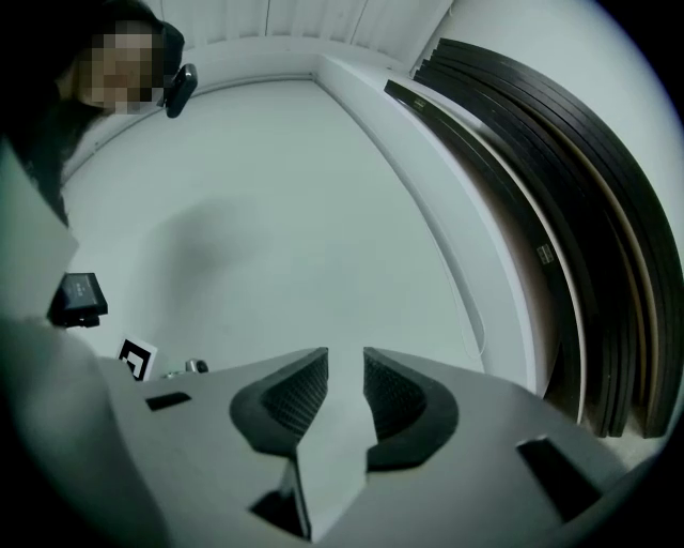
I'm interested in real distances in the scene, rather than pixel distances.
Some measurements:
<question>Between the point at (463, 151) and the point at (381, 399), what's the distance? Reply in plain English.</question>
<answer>roughly 0.716 m</answer>
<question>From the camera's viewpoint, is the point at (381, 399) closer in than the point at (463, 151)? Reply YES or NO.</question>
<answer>YES</answer>
